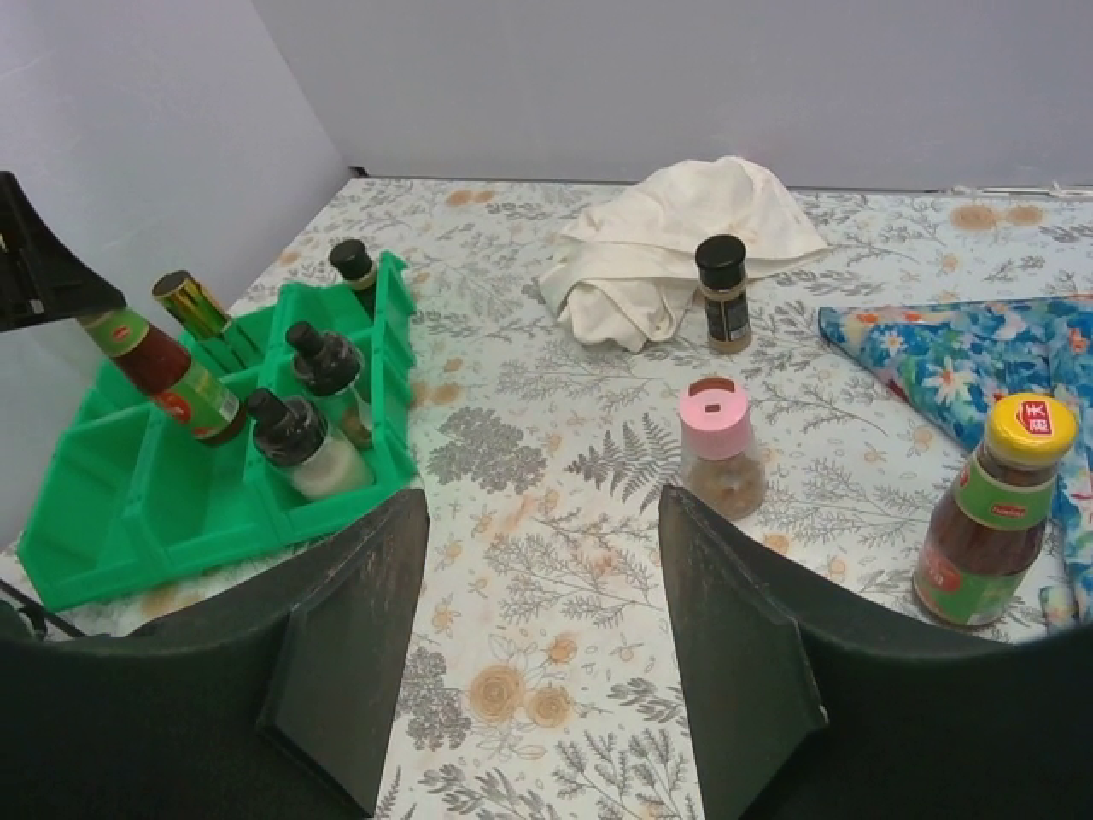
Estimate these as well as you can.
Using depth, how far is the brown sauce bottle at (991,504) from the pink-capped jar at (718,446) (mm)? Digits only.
164
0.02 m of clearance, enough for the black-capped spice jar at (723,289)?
no
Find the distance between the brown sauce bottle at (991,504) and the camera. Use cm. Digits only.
32.2
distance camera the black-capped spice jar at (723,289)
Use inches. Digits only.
21.9
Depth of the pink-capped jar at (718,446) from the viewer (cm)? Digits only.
44.9
